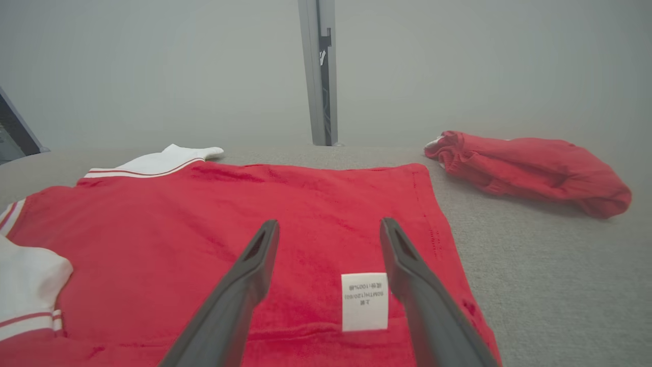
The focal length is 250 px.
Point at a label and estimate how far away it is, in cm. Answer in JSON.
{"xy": [364, 300], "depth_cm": 14.2}
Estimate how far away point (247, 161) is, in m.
0.35
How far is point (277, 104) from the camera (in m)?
0.64
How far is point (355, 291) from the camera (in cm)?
14.1
